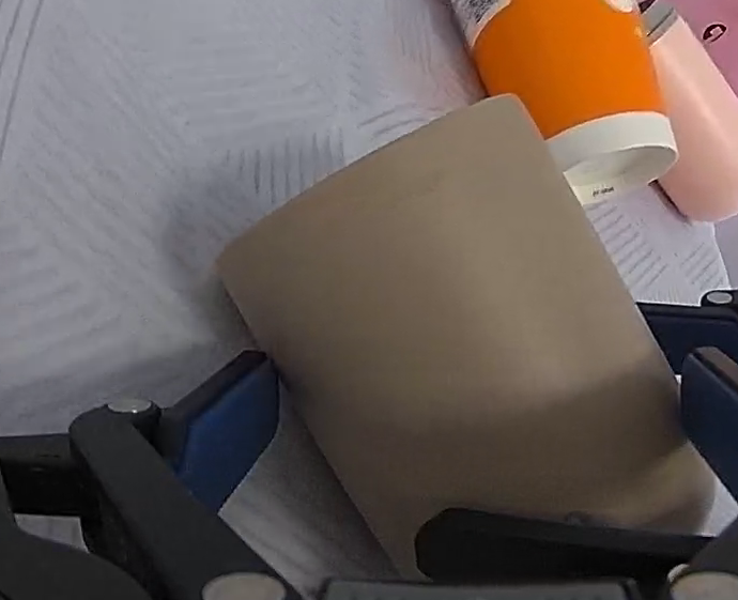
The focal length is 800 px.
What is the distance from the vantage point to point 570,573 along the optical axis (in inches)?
4.78

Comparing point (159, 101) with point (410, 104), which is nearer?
point (159, 101)

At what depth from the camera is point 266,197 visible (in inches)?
8.27

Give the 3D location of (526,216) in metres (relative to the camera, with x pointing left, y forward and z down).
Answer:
(-0.028, 0.140, -0.015)

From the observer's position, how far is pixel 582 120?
268 millimetres

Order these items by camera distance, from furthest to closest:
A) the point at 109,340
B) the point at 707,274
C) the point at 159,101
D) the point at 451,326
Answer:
the point at 707,274
the point at 159,101
the point at 109,340
the point at 451,326

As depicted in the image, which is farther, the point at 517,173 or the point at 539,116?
the point at 539,116

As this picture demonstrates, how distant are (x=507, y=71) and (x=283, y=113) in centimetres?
10.1

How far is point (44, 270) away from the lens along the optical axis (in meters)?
0.158

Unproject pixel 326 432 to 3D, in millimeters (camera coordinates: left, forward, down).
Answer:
(9, 156, 26)

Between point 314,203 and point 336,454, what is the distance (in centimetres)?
5.1

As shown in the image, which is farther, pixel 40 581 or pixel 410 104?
pixel 410 104

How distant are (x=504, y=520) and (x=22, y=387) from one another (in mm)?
93

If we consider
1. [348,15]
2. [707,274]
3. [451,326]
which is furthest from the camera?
[707,274]

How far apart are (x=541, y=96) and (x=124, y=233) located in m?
0.165

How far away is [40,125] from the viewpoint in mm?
170

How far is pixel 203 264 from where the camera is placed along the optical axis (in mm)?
187

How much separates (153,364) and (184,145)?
0.060 metres

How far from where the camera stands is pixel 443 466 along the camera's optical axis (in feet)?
0.465

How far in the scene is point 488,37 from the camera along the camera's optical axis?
291mm

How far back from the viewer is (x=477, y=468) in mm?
140

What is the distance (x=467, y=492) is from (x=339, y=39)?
17.4 cm

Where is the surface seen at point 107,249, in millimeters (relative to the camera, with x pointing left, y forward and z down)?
(58, 171, -10)
